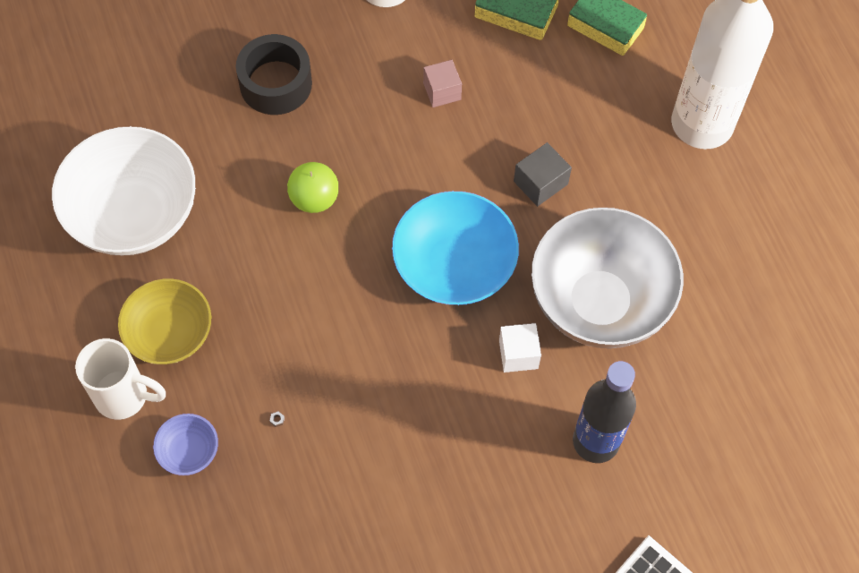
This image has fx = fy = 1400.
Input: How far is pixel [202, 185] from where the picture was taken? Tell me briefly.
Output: Along the camera's viewing axis, pixel [202, 185] is 191 cm out.
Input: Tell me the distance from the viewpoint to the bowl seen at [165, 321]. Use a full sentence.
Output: As far as I can tell, the bowl seen at [165, 321] is 182 cm from the camera.
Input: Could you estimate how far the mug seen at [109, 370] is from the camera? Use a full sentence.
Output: The estimated depth of the mug seen at [109, 370] from the camera is 178 cm.
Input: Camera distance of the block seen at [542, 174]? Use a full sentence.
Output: The photo places the block seen at [542, 174] at a depth of 187 cm.
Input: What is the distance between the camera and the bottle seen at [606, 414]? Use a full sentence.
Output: The estimated depth of the bottle seen at [606, 414] from the camera is 161 cm.
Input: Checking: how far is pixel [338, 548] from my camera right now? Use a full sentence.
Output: From where the picture was taken, pixel [338, 548] is about 170 cm away.
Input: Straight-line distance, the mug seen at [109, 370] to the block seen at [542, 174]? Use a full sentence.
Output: A string stretched from the mug seen at [109, 370] to the block seen at [542, 174] would measure 62 cm.
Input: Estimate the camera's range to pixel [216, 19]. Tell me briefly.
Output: Pixel [216, 19] appears at a camera distance of 202 cm.
